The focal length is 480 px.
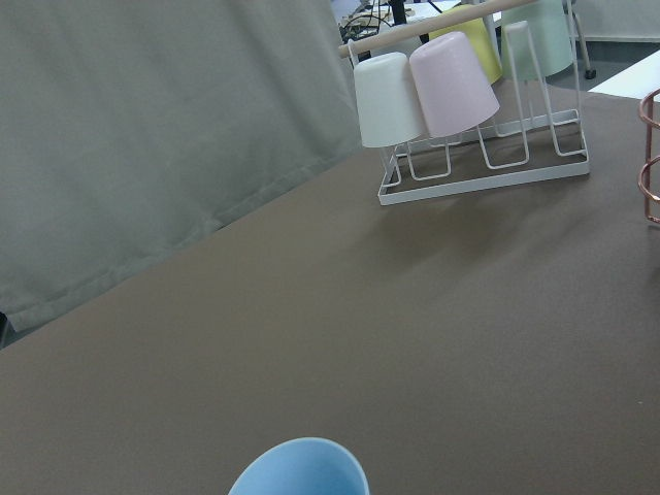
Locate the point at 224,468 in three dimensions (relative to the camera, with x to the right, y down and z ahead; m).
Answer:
(-0.080, 0.164, 0.359)

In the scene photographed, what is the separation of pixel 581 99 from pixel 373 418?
508 mm

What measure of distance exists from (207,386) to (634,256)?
37.8 centimetres

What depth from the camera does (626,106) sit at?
0.56m

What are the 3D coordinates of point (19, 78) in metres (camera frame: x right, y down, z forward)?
(-0.654, -0.360, 1.002)

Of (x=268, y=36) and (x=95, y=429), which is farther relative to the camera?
(x=268, y=36)

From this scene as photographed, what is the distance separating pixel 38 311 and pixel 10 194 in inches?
11.93

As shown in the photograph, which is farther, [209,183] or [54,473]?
[209,183]

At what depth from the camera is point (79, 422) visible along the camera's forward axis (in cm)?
46.2

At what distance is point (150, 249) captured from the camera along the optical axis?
4.048 feet

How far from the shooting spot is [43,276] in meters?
1.16

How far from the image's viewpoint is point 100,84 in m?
1.06

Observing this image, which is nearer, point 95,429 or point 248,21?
point 95,429

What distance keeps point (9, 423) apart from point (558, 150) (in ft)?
2.13

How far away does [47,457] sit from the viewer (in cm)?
43.8

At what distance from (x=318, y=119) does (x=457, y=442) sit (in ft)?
3.46

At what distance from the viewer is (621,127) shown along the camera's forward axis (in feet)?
1.75

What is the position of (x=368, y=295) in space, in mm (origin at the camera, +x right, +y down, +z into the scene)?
(36, 43, 458)

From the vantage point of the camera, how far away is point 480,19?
0.52 metres

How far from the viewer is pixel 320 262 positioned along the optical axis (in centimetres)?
53.3

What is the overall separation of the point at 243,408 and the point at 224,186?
3.035 ft

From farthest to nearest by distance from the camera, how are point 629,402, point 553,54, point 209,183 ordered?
point 209,183
point 553,54
point 629,402

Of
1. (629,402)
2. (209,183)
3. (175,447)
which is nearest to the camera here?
(629,402)
